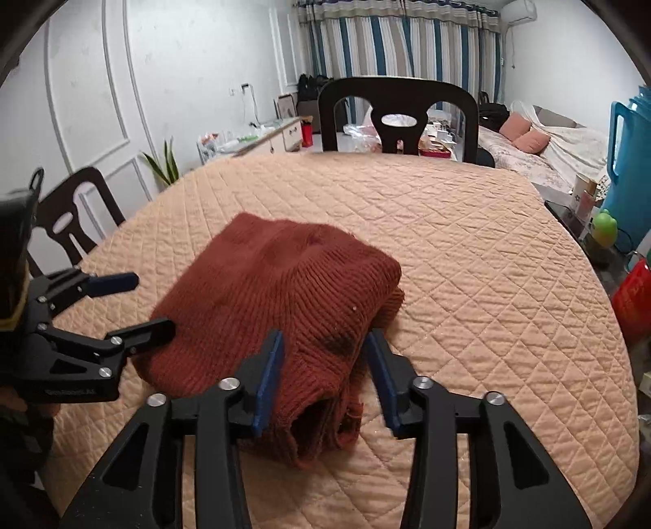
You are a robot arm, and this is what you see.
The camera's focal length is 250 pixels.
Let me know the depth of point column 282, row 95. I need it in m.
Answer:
2.76 m
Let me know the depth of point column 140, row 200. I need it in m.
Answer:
1.32 m
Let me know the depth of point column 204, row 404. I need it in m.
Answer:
0.06 m
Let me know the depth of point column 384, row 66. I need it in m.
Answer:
2.76 m
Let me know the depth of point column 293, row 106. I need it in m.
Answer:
3.07 m
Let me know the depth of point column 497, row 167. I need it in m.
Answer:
1.52 m
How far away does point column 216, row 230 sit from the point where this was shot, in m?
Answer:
0.33 m
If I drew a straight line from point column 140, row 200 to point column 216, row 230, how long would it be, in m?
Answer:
1.54 m
